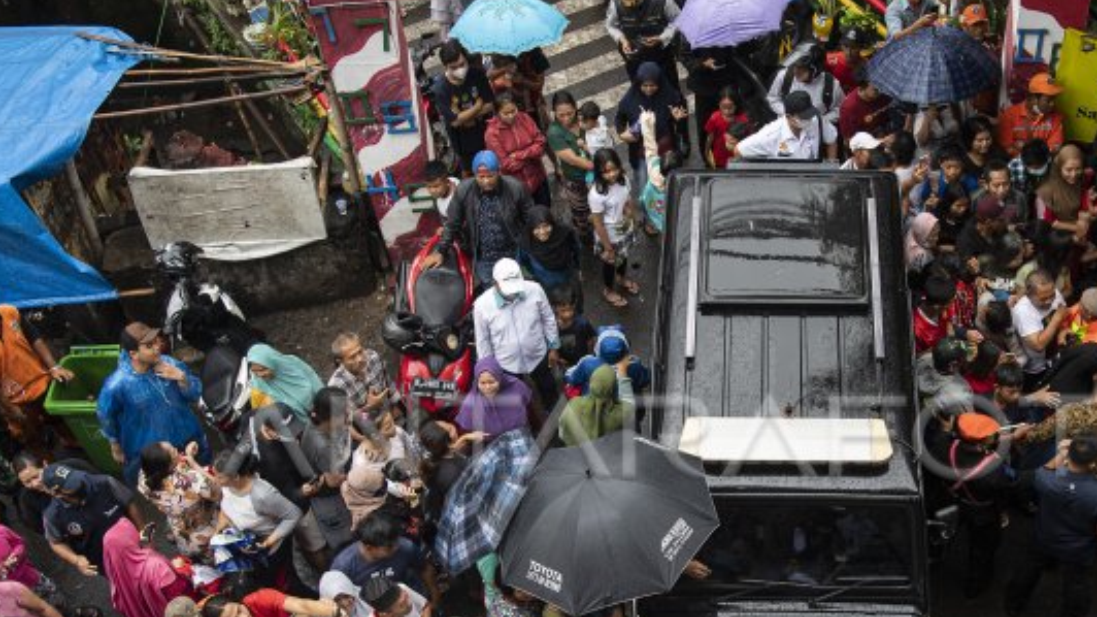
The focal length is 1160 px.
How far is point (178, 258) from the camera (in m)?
8.531
